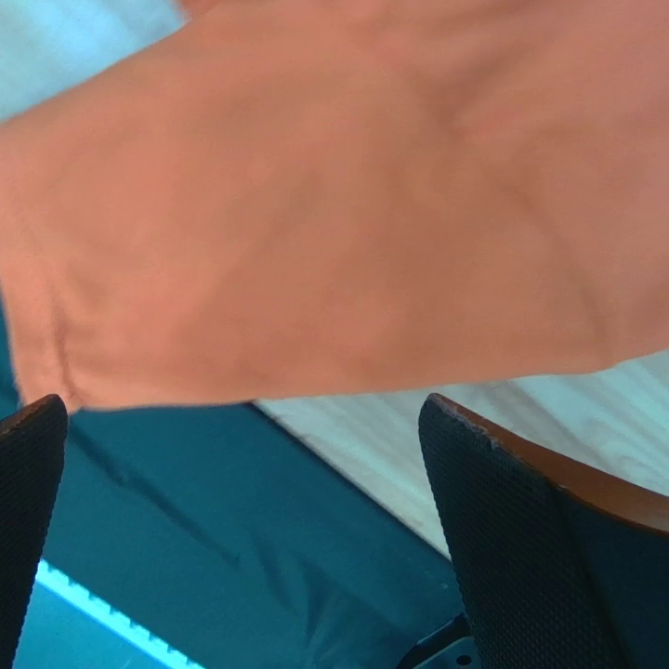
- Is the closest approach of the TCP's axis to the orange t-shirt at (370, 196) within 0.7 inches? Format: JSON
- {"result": false}
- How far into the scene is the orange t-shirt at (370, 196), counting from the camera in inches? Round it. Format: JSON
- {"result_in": 7}
